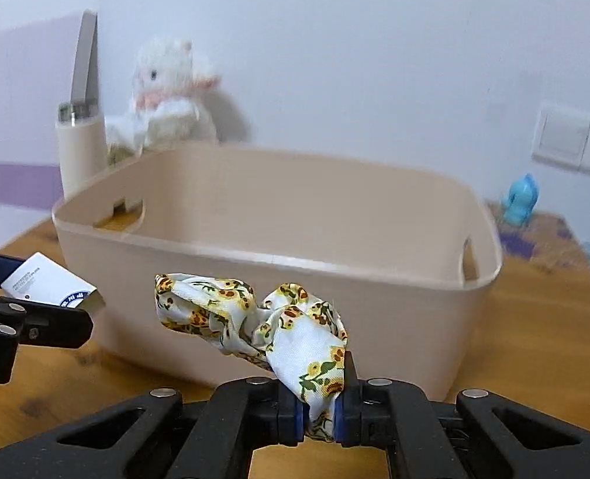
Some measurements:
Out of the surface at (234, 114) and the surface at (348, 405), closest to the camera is the surface at (348, 405).
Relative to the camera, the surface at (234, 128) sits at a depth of 72.6 cm.
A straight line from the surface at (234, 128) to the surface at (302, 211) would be 36.5 cm long.
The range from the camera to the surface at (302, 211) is 41.8 cm.
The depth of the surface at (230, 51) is 66.6 cm.
